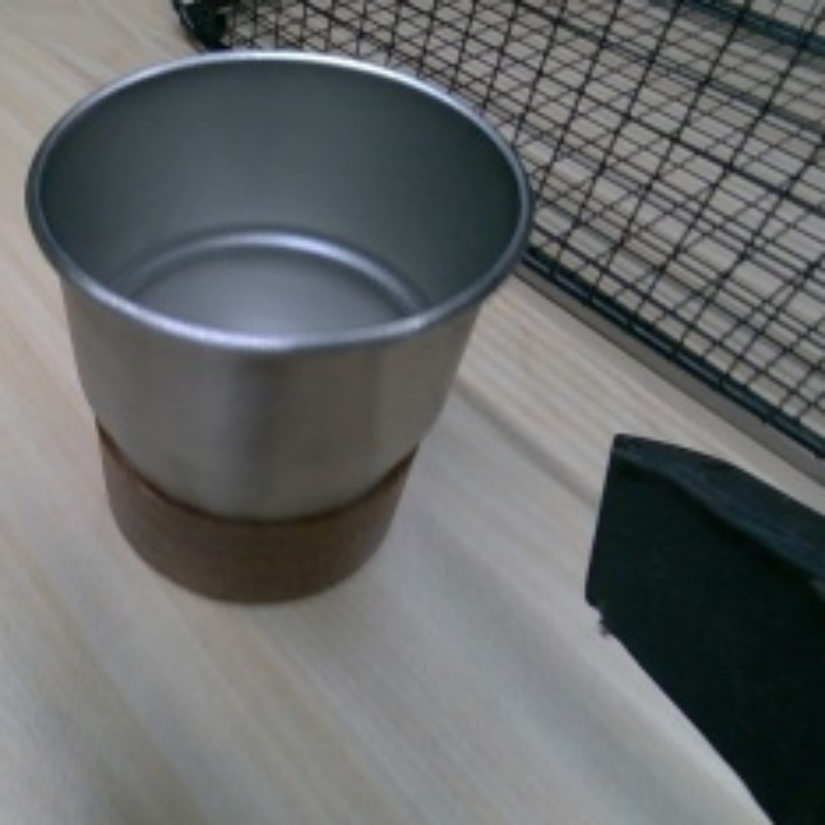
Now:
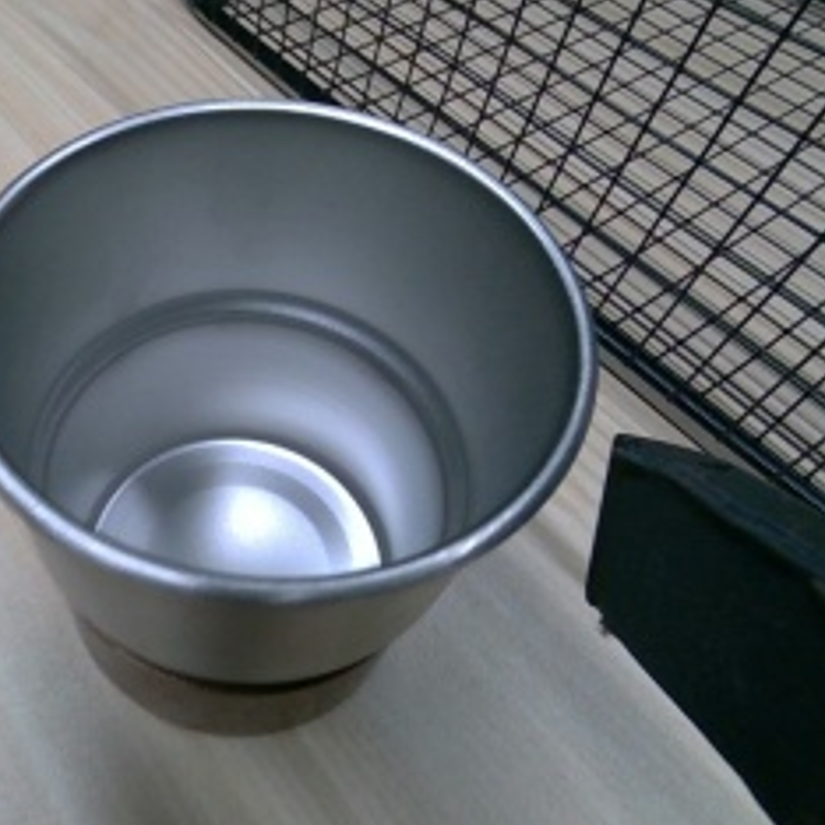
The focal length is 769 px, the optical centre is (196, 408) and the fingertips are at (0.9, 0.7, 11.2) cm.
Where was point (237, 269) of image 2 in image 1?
[246, 205]
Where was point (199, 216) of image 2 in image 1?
[215, 155]
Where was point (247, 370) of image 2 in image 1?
[255, 293]
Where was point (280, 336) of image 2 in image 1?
[281, 264]
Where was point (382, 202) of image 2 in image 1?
[363, 133]
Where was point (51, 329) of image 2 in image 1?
[97, 242]
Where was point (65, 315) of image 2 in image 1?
[109, 237]
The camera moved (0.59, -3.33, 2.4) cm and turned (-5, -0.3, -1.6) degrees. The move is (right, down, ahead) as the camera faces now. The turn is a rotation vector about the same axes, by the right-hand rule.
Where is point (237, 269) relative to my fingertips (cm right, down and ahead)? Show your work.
Match in image 1: (246, 205)
Lens distortion: small
With the camera's turn undone = (246, 205) rotated by (5, 0.3, 1.6) degrees = (258, 133)
Shift in y = 133 - 269 = -136 px
Pixels from centre = 133 - 408 = -275 px
Depth = (focal length × move down - pixels from centre × move ahead) / shift = (769 × (-3.33) - (-275) × 2.4) / (-136) = (-2560.77 - (-660)) / (-136) = -1900.77 / (-136) = 14.0 cm
Right of the camera = (x - centre x) × depth / focal length = (237 - 196) × 14.0 / 769 = 0.7 cm
Down from the camera = (y - centre y) × depth / focal length = (269 - 408) × 14.0 / 769 = -2.5 cm
Offset = (right, down, depth) - fingertips = (0.7, -2.5, 14.0) - (0.9, 0.7, 11.2) = (-0.2, -3.2, 2.8) cm
Between the fingers? no
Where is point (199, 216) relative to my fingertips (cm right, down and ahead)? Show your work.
Match in image 1: (215, 155)
Lens distortion: small
With the camera's turn undone = (215, 155) rotated by (5, 0.3, 1.6) degrees = (228, 79)
Shift in y = 79 - 216 = -137 px
Pixels from centre = 79 - 408 = -329 px
Depth = (focal length × move down - pixels from centre × move ahead) / shift = (769 × (-3.33) - (-329) × 2.4) / (-137) = (-2560.77 - (-789.6)) / (-137) = -1771.17 / (-137) = 12.9 cm
Right of the camera = (x - centre x) × depth / focal length = (199 - 196) × 12.9 / 769 = 0.1 cm
Down from the camera = (y - centre y) × depth / focal length = (216 - 408) × 12.9 / 769 = -3.2 cm
Offset = (right, down, depth) - fingertips = (0.1, -3.2, 12.9) - (0.9, 0.7, 11.2) = (-0.8, -3.9, 1.7) cm
Between the fingers? no
